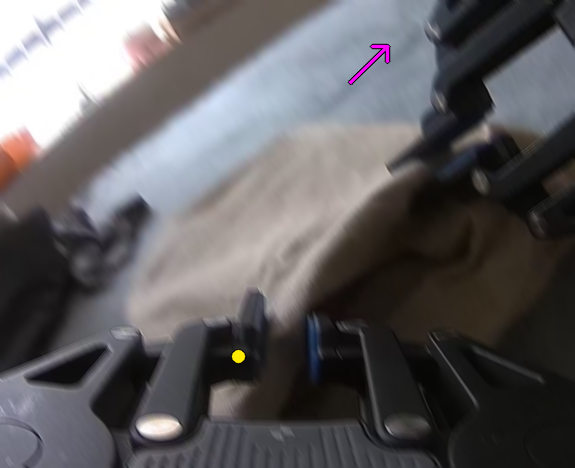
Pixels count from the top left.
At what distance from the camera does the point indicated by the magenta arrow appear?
51.6 centimeters.

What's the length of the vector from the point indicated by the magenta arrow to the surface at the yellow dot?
52.1 centimeters.

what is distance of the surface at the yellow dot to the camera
10.3 centimeters.

